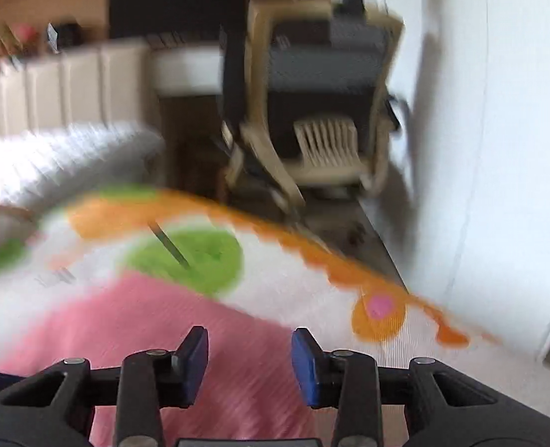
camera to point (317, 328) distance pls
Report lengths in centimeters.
Roughly 28.2 centimeters from the viewpoint.
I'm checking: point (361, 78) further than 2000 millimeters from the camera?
nope
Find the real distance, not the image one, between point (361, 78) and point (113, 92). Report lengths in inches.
Somewhere around 36.6 inches.
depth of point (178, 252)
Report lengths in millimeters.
I'd estimate 406 millimeters.
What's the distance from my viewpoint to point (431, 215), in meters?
It's about 1.011 meters away.
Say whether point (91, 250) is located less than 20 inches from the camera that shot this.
yep
